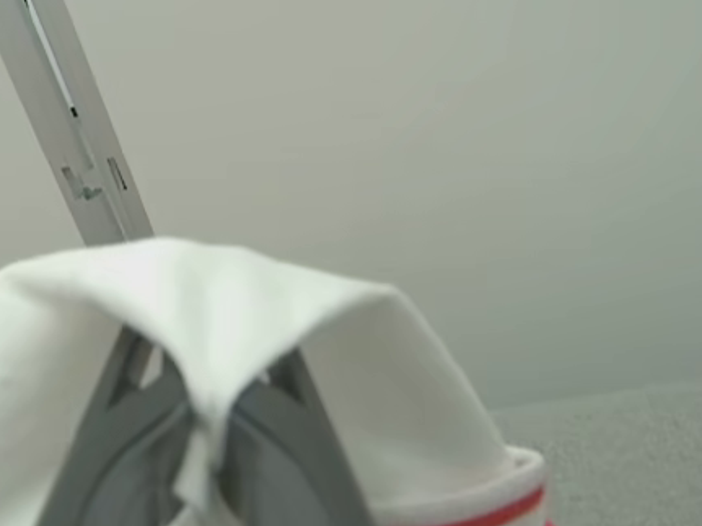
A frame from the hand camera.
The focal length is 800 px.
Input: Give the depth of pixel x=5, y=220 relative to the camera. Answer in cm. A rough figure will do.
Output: 77
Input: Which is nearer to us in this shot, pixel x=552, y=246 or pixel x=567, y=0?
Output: pixel x=567, y=0
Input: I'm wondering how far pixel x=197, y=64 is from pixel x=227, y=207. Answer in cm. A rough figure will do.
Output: 14
